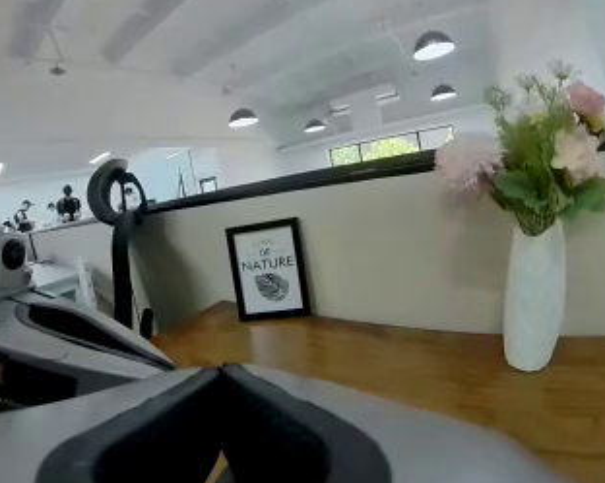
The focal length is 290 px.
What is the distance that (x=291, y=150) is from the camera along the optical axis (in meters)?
5.584

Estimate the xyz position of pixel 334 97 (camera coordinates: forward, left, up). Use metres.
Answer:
(5.507, -0.723, 2.801)

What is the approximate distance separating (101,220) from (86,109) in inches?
173.52

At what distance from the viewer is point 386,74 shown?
524.0cm

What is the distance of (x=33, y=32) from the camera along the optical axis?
2.052 meters

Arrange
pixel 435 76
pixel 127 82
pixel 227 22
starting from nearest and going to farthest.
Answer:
1. pixel 227 22
2. pixel 127 82
3. pixel 435 76

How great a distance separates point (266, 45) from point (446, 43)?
104.77 inches

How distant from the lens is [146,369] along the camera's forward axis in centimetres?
11.2

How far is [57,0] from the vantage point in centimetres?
182.7

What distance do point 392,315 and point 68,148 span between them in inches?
194.54

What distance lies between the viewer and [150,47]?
3.465 m

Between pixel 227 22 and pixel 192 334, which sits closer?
pixel 192 334

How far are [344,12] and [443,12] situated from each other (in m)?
1.601

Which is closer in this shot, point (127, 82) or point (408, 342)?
point (408, 342)

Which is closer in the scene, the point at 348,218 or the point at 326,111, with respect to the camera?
the point at 348,218

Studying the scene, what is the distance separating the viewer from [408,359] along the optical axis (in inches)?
16.76

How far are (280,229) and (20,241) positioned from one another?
49.7cm

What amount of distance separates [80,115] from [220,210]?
14.620ft

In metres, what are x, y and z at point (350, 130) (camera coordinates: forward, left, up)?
(5.555, -0.975, 2.112)

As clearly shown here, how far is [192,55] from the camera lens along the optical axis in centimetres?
394.1

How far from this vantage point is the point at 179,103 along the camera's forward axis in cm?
448.1

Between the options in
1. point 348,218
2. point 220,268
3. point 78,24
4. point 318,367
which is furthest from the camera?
point 78,24

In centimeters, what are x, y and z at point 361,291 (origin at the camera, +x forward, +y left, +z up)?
(55.9, -11.2, -9.4)
